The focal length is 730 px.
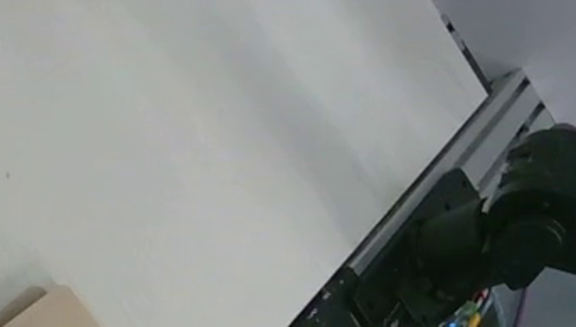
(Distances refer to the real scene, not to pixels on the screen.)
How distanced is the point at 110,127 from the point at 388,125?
0.259m

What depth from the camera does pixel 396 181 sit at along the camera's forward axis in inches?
23.08

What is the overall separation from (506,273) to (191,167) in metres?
0.219

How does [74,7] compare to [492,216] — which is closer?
[74,7]

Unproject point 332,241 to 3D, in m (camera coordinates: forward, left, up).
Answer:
(0.513, -0.029, -0.055)

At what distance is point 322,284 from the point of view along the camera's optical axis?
1.614 feet

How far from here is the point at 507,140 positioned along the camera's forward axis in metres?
0.725

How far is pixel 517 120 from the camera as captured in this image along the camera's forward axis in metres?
0.752

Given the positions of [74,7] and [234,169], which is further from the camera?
[234,169]

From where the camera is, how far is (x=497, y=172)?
27.23 inches

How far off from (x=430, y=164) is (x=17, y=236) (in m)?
0.372

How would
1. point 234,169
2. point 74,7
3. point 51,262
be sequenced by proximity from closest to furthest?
1. point 51,262
2. point 74,7
3. point 234,169

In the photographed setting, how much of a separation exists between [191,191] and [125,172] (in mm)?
46

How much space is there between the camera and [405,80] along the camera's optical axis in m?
0.644

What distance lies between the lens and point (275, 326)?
0.450m

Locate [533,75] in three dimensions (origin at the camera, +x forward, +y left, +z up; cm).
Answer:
(79.8, -24.5, 8.6)

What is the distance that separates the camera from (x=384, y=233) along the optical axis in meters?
0.552

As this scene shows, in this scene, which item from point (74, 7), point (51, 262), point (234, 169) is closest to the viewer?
point (51, 262)

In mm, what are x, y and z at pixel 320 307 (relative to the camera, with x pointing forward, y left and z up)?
(481, -21, -96)

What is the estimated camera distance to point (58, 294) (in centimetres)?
33.9

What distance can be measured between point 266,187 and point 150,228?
0.101m

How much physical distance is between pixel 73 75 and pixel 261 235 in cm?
15.4
